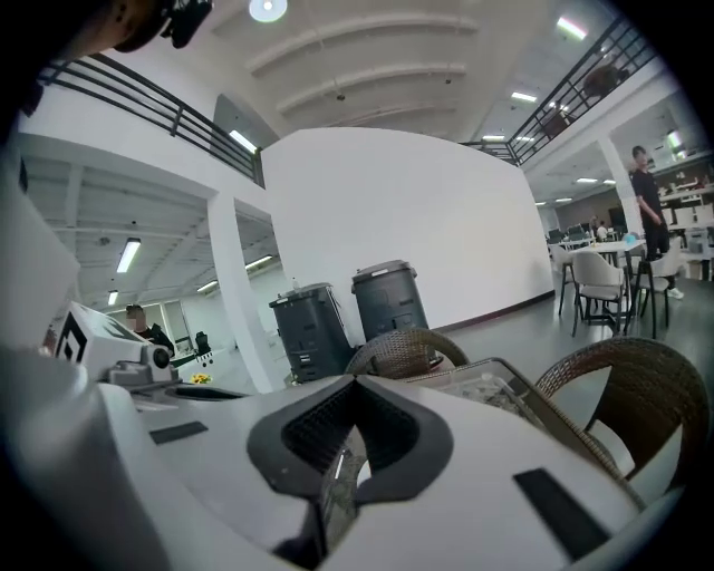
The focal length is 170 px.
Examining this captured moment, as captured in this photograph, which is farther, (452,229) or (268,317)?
(268,317)

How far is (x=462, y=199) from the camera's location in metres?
1.790

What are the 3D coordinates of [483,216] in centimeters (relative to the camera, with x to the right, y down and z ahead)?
(163.5, -95.6, 178.0)

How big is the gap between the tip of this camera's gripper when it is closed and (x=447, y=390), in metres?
0.414

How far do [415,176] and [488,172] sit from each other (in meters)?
1.094

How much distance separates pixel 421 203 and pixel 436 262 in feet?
2.481

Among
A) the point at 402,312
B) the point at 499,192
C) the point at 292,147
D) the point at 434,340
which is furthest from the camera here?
the point at 292,147

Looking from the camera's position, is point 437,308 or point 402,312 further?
point 437,308

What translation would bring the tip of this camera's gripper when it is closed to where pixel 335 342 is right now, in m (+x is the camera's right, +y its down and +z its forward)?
(-0.200, 0.440, 1.433)

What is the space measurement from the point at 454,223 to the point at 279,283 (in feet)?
11.466

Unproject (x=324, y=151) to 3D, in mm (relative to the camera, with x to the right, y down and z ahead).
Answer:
(-463, -1951, 1936)

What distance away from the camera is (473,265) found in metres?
1.872

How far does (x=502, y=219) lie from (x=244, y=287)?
124.80 inches

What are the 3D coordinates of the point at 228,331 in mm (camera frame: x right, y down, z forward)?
(-3395, 1083, 3736)

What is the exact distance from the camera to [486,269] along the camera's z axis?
1.853 m

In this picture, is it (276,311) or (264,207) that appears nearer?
(276,311)

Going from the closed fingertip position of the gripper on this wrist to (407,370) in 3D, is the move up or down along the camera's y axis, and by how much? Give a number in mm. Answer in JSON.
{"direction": "down", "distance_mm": 348}

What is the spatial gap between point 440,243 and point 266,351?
2.272 m

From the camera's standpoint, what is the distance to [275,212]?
2128mm

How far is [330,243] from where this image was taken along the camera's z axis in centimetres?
206.1

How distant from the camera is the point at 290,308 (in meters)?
1.446

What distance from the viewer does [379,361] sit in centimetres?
79.6

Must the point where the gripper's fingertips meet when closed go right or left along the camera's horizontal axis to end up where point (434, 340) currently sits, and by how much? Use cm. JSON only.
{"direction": "right", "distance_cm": 36.5}

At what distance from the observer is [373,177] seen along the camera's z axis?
6.212 feet

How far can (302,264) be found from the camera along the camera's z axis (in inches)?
84.39

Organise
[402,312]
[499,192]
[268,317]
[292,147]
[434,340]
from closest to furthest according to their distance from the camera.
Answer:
[434,340] → [402,312] → [499,192] → [292,147] → [268,317]

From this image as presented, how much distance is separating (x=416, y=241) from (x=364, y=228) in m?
0.657
